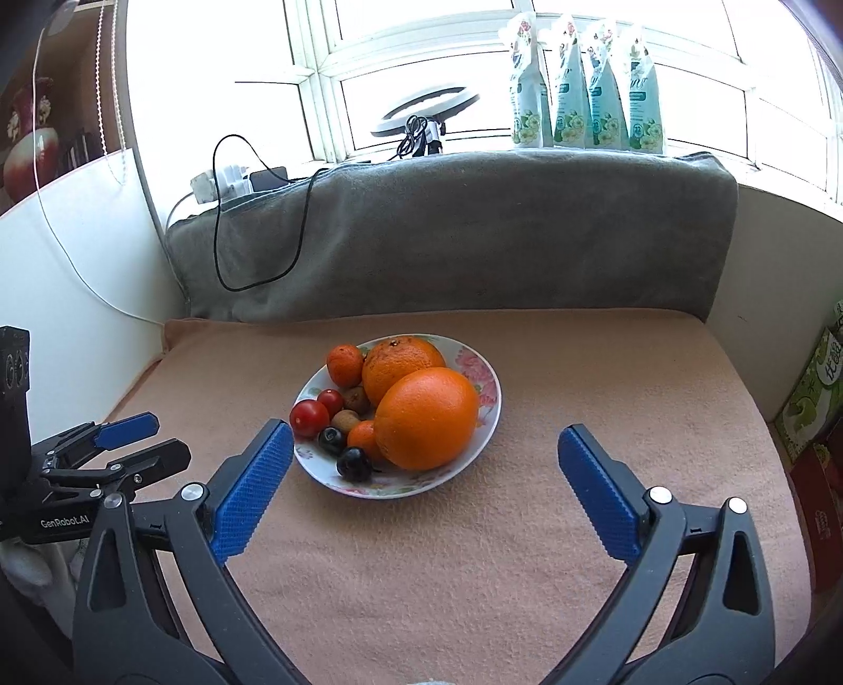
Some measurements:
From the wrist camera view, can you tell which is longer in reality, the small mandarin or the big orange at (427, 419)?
the big orange

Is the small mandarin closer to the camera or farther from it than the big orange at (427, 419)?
farther

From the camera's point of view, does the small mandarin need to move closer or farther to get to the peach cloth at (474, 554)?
closer

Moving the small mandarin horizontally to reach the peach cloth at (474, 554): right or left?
right

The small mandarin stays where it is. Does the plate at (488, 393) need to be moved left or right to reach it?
left

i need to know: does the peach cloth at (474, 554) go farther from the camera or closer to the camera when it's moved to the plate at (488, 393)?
farther

